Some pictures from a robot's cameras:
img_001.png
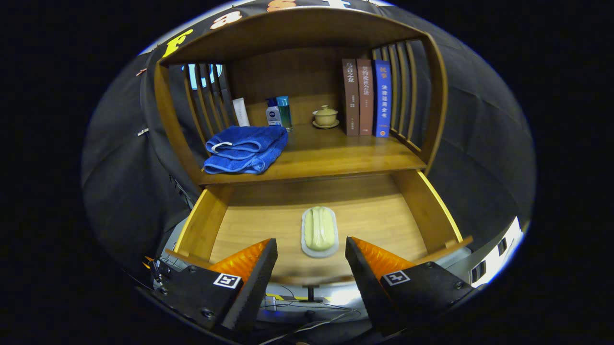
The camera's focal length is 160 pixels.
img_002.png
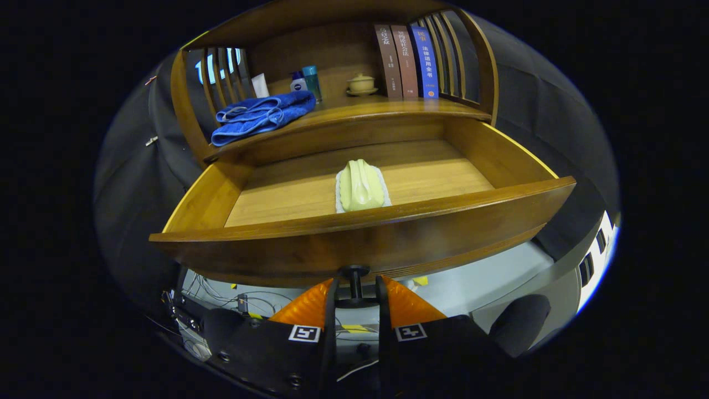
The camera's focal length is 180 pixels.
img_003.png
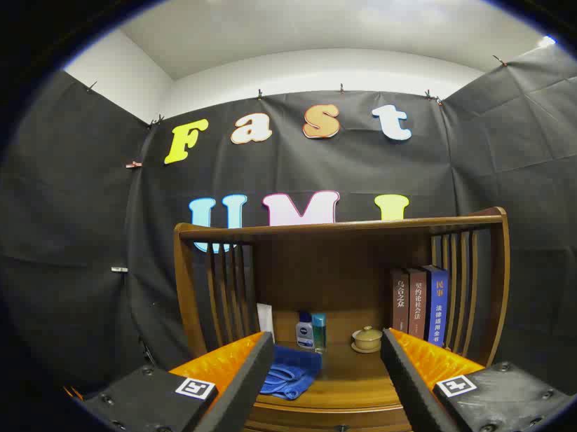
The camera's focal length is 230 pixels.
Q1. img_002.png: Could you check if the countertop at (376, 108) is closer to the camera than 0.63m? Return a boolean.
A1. true

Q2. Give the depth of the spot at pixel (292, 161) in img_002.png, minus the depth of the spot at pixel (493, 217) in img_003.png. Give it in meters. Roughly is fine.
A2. 0.14m

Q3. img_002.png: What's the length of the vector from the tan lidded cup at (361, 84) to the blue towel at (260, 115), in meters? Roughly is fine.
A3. 0.29m

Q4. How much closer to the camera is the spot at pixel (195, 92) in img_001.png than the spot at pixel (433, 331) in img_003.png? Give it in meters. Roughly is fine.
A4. 0.10m

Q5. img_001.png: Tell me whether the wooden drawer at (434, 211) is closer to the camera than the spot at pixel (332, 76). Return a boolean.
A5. true

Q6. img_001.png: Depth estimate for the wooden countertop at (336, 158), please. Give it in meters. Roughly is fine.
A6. 0.34m

